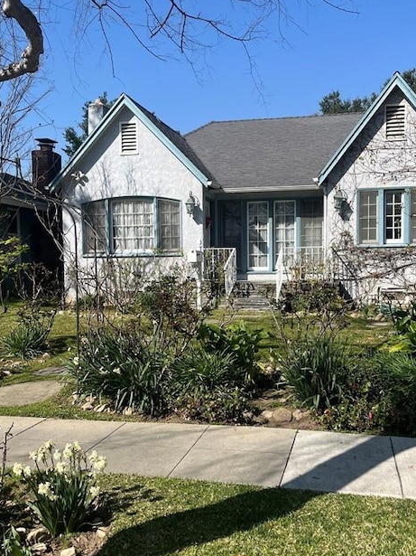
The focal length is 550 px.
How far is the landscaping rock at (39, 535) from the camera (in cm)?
377.9
